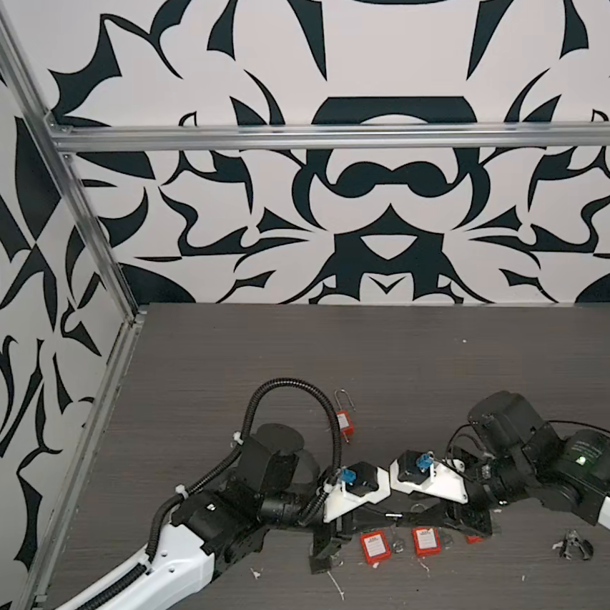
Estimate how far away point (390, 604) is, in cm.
83.5
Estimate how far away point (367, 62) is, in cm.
88.6
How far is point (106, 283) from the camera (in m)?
1.203
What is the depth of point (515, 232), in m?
1.146
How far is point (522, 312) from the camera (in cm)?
125.5
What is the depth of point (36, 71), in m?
0.895
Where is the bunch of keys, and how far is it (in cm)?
(571, 541), 88.5 cm
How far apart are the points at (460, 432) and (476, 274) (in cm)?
67.9
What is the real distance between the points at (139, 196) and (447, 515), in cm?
85.2
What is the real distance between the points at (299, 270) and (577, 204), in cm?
59.7
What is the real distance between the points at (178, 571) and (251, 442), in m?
0.148
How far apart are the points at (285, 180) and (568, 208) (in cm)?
57.0
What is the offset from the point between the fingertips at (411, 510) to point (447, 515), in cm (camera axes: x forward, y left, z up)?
-8.3, -3.5, 1.6
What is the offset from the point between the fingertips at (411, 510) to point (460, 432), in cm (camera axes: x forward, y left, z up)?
-8.6, -5.0, 11.5
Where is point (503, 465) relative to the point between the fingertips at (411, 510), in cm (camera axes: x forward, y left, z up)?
-10.7, -9.6, 8.0
